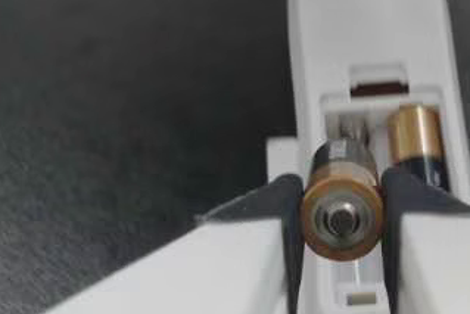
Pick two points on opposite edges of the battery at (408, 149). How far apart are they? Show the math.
Physical span ~ 1.4 cm
Edge pixels: (390, 152), (443, 144)
Apparent span = sqrt((443 - 390)**2 + (152 - 144)**2) = 54 px
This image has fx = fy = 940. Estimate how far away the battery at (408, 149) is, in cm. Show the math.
Depth = focal length * physical span / apparent span = 940 * 1.4 / 54 = 24.4 cm
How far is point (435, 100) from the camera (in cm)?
25.2
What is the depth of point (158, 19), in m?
0.30
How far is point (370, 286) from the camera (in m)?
0.22
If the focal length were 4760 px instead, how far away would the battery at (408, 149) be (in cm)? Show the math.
Depth = focal length * physical span / apparent span = 4760 * 1.4 / 54 = 123.4 cm
